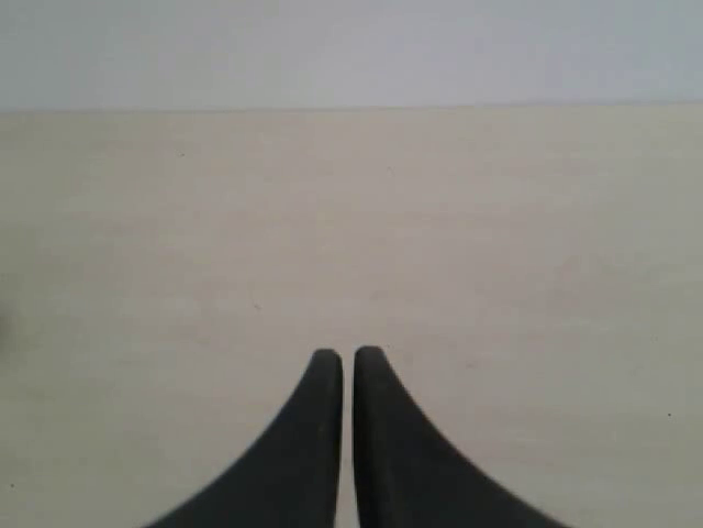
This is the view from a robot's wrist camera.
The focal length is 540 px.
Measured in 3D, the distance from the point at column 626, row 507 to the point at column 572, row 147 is 40 centimeters.
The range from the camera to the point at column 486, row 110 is 67 centimeters.
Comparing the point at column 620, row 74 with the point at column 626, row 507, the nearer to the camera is the point at column 626, row 507.
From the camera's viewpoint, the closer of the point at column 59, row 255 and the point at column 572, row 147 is the point at column 59, row 255.
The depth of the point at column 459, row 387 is 32 centimeters.
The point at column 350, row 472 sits 11 centimeters from the camera.
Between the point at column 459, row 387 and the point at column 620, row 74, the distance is 49 centimeters.
